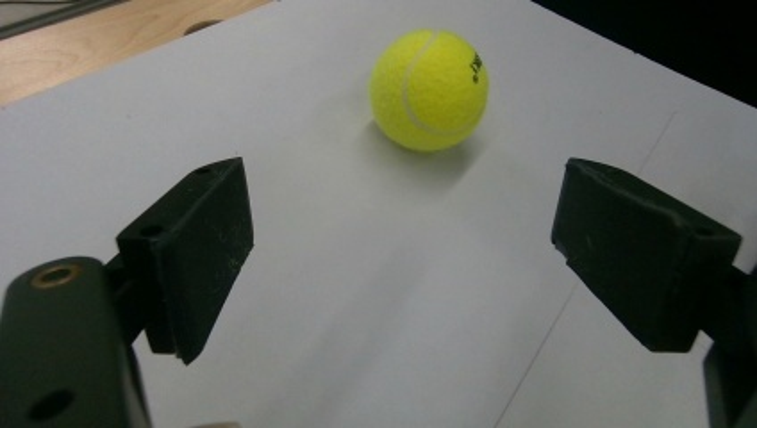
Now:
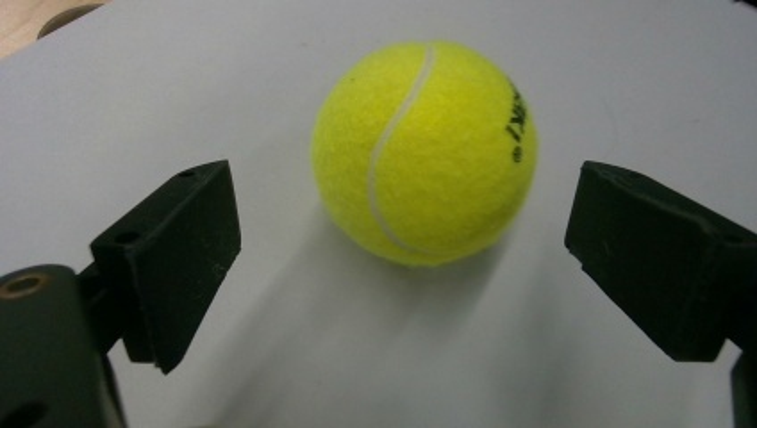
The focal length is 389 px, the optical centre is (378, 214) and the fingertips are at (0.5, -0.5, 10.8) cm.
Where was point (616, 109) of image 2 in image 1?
[551, 101]
